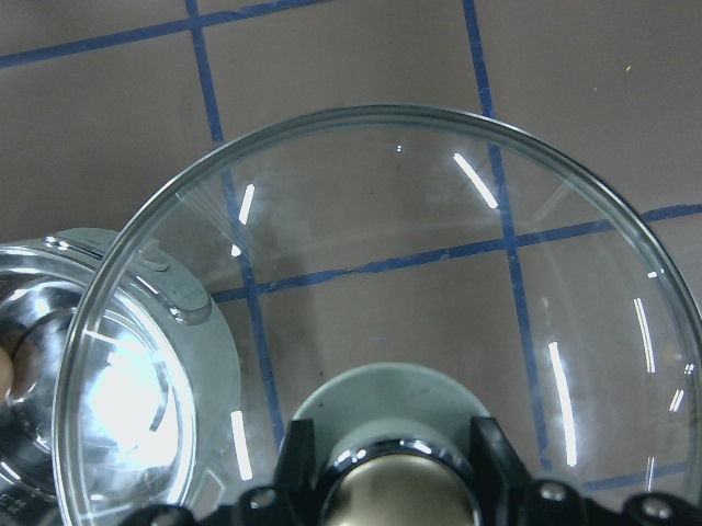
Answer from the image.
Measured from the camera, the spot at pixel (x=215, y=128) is 443 millimetres away.
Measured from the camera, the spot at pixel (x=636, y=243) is 192 millimetres away.
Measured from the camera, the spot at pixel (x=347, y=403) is 154 millimetres away.
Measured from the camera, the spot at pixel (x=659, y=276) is 191 millimetres away.
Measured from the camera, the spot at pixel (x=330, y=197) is 445 millimetres away.
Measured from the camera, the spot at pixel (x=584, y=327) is 452 millimetres away.
